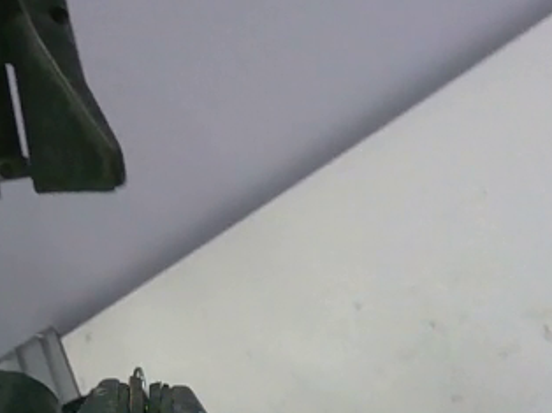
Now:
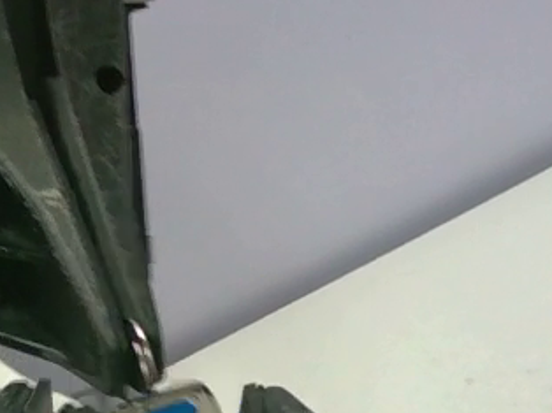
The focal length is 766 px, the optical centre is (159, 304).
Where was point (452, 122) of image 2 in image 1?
[333, 59]
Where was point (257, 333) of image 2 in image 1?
[165, 282]
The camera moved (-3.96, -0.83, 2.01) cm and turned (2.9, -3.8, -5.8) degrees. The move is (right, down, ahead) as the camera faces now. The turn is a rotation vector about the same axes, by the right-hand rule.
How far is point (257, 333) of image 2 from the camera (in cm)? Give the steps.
Match in image 1: (165, 282)
Lens distortion: small
With the camera's turn undone = (165, 282) rotated by (-2.9, 3.8, 5.8) degrees = (216, 324)
Disparity in x = 216 - 257 = -41 px
Pixels from centre = 216 - 159 = 57 px
Depth = (focal length * move right - pixels from centre * move ahead) / disparity = (766 * (-3.96) - 57 * 2.01) / (-41) = (-3033.36 - 114.57) / (-41) = -3147.93 / (-41) = 76.8 cm
